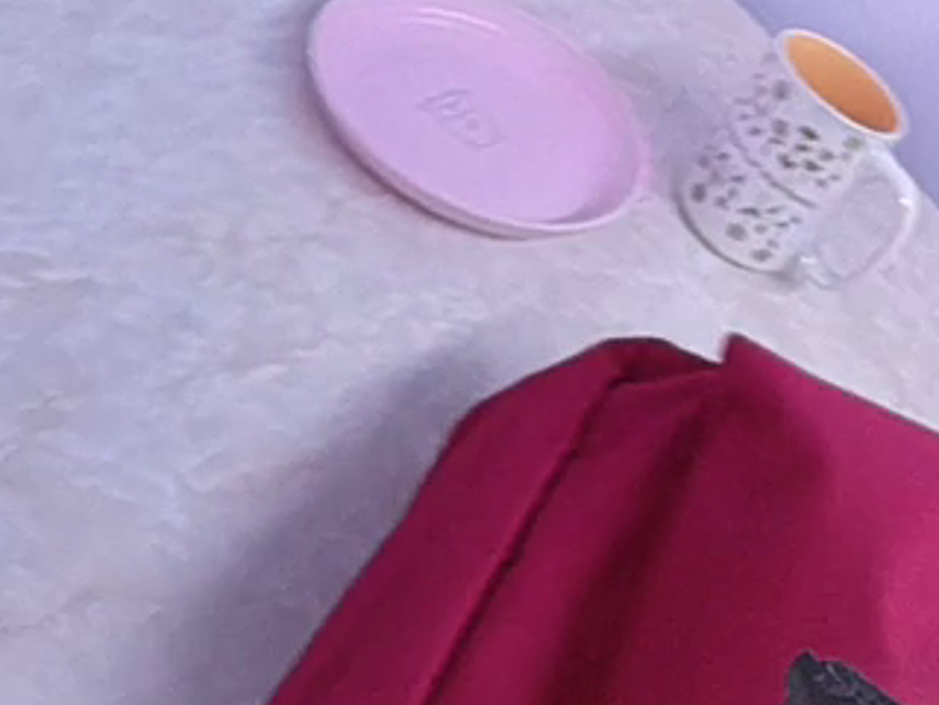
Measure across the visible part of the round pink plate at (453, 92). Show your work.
Physical size ≈ 19.7 cm
Edge pixels: (323, 10), (621, 208)
Apparent size = √((621 - 323)² + (208 - 10)²) = 358 px
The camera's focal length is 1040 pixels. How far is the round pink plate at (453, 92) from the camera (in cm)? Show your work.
Depth = focal length × physical size / apparent size = 1040 × 19.7 / 358 = 57.2 cm
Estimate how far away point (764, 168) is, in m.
0.531
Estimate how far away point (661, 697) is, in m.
0.229
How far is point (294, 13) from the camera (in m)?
0.601
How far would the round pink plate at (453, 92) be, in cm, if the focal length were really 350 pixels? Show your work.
Depth = focal length × physical size / apparent size = 350 × 19.7 / 358 = 19.3 cm
